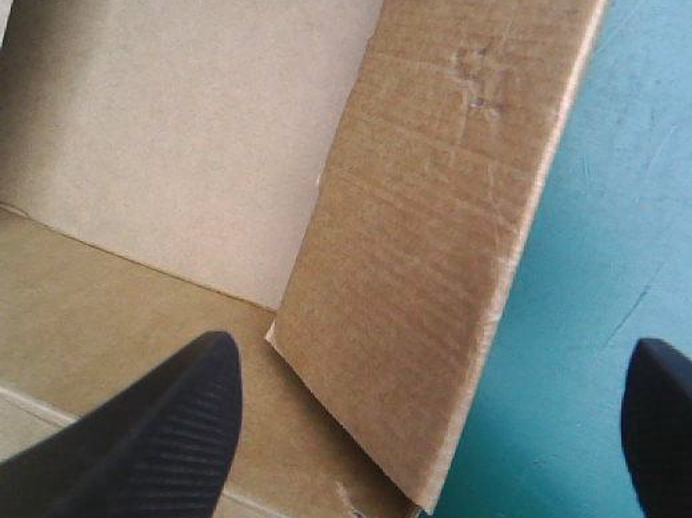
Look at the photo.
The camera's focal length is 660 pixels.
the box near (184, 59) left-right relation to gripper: Left.
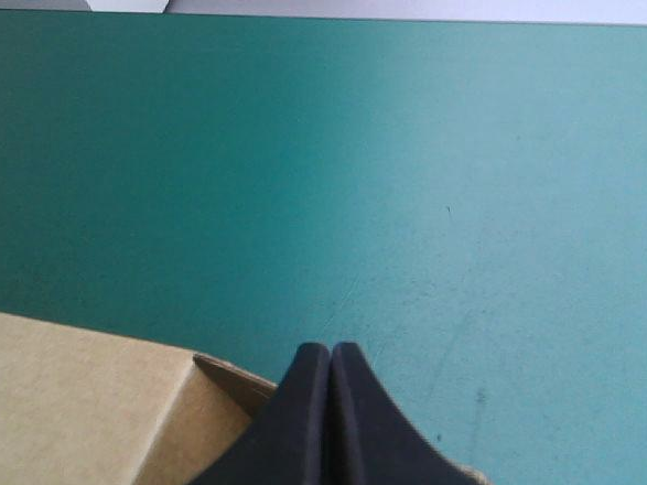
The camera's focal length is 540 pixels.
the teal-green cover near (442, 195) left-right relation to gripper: Right.
